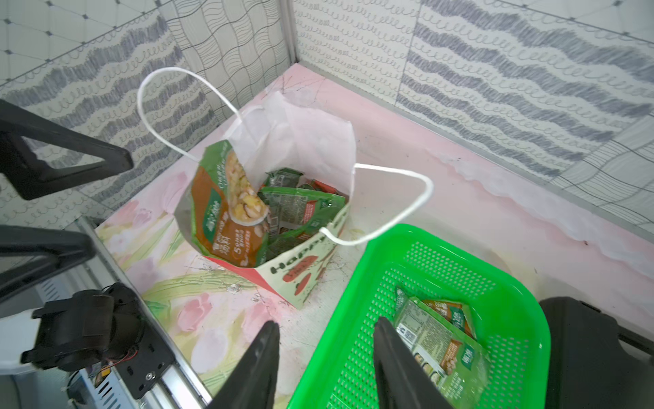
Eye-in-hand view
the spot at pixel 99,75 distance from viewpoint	44.0 centimeters.
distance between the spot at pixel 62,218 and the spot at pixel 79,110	23.9 centimeters.
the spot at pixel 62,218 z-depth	51.1 centimeters.
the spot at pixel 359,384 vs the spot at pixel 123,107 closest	The spot at pixel 359,384.
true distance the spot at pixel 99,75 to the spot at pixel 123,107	6.7 centimeters.
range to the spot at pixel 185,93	58.5 centimeters.
